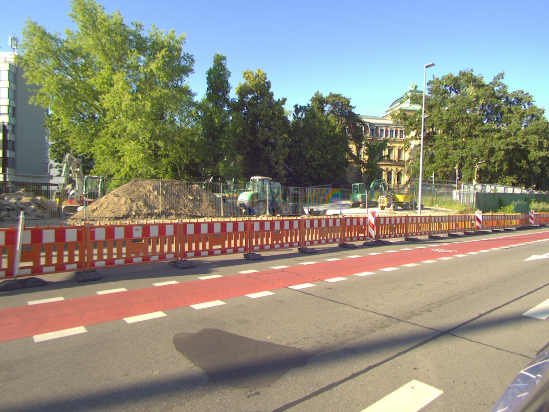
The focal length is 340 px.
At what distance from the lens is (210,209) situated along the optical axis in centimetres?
1951

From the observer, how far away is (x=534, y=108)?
50.4 m

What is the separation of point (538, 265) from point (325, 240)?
5.77 metres

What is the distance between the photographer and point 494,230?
845 inches

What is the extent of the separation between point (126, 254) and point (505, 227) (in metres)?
24.6

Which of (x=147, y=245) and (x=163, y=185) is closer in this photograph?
(x=147, y=245)

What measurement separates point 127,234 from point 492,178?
2318 inches

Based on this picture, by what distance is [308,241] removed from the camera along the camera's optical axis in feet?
37.6

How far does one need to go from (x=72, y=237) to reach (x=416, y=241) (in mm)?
12365

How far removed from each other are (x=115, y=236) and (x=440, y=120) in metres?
59.5

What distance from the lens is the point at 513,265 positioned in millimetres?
8857

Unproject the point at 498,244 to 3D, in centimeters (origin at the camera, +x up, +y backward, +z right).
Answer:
(-142, -1358, 861)

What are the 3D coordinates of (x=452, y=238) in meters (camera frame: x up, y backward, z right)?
(-1.40, -15.93, 8.08)

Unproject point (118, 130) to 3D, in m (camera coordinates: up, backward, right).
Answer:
(7.00, -32.27, -15.12)

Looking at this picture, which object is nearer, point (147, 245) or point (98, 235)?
point (98, 235)

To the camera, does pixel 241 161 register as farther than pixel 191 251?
Yes

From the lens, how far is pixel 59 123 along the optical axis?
3561 centimetres

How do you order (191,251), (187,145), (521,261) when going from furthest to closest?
(187,145) → (521,261) → (191,251)

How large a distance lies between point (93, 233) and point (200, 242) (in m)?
4.64

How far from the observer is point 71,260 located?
7.73 meters

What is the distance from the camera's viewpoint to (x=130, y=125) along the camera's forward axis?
28.3 meters

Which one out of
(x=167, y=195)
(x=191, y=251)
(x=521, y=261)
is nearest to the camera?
(x=191, y=251)

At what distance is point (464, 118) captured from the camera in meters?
66.6
